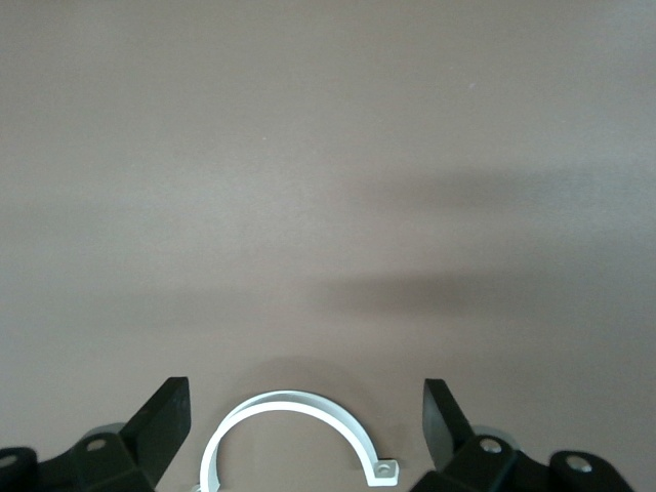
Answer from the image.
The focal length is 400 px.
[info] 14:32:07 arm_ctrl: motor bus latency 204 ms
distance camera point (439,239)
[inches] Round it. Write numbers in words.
Thirteen inches.
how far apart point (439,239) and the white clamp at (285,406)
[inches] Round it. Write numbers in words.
Eight inches.
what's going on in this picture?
a white arch-shaped piece with a small tab sits on a plain greyish surface, with two black gripper fingers at the bottom corners.
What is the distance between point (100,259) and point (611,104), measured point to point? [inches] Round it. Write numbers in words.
Eighteen inches.
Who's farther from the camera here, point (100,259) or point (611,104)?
Point (100,259).
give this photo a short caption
white curved piece near a gripper
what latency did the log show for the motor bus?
the log shows a motor bus latency of 204 ms.
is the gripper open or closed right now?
it's open
